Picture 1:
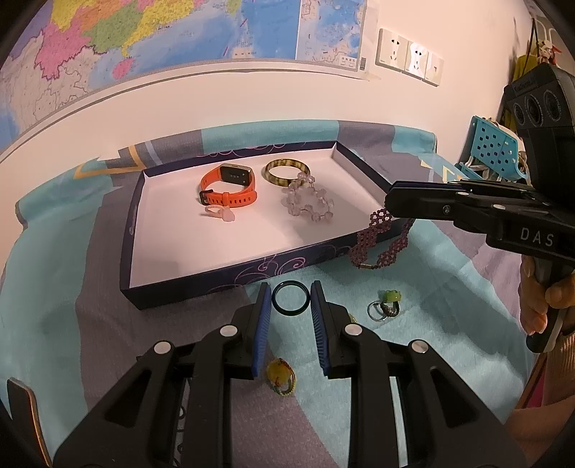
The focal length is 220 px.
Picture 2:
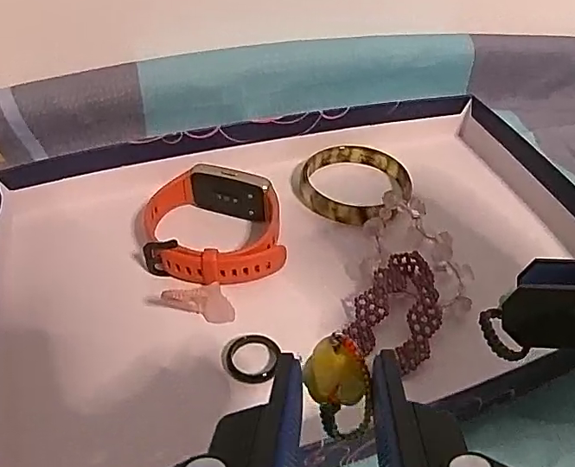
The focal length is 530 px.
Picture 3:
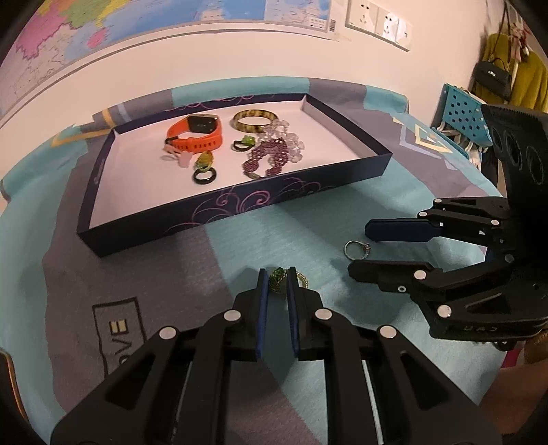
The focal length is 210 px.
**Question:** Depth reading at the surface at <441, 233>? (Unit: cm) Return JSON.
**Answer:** {"estimate_cm": 11.8}

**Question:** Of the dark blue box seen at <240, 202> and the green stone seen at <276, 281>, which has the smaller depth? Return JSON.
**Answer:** {"estimate": "green stone"}

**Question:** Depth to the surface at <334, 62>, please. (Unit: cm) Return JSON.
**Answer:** {"estimate_cm": 34.0}

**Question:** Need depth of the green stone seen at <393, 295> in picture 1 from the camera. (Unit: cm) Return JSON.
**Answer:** {"estimate_cm": 17.0}

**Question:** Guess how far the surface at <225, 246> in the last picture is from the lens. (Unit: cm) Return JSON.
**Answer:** {"estimate_cm": 14.4}

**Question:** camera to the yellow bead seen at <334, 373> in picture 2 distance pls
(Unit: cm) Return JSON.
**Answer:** {"estimate_cm": 12.1}

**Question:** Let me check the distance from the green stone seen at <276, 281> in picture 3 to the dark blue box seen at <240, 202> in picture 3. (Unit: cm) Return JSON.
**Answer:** {"estimate_cm": 6.3}

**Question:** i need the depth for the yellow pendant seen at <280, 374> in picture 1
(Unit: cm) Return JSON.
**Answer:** {"estimate_cm": 12.2}

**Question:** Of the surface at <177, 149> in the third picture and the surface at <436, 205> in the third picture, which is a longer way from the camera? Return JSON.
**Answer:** {"estimate": "surface at <177, 149> in the third picture"}

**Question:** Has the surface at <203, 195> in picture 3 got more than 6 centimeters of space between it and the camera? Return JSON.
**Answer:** {"estimate": true}

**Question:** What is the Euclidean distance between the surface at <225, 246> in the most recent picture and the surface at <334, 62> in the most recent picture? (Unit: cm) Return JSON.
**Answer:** {"estimate_cm": 43.3}

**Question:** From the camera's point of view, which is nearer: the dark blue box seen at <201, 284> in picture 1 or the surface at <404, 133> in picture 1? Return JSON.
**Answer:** {"estimate": "dark blue box seen at <201, 284> in picture 1"}

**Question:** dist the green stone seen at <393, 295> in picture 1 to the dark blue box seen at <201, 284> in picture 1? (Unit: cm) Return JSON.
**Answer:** {"estimate_cm": 15.7}

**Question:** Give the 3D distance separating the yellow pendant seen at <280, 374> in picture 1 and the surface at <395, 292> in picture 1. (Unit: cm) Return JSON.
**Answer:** {"estimate_cm": 11.8}

